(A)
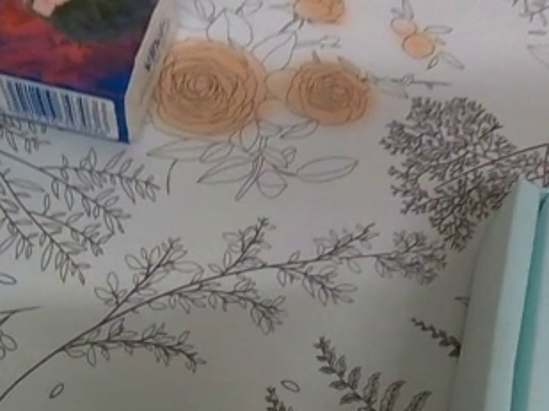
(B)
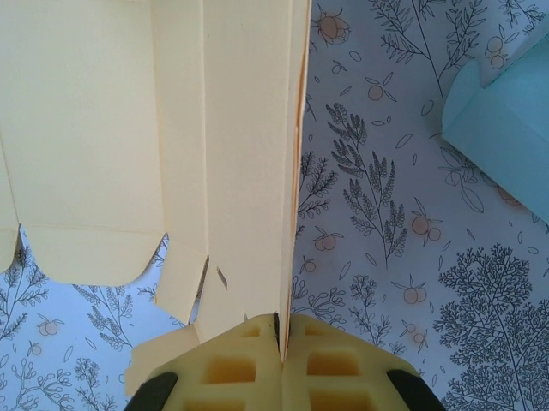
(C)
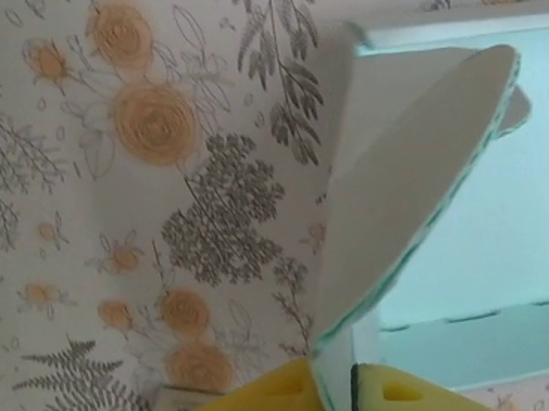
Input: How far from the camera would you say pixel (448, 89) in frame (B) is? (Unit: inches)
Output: 8.2
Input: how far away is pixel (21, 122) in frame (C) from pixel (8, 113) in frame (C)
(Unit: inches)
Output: 0.3
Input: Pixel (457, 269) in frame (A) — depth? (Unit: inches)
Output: 8.2
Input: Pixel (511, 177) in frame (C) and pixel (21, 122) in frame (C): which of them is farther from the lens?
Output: pixel (21, 122) in frame (C)
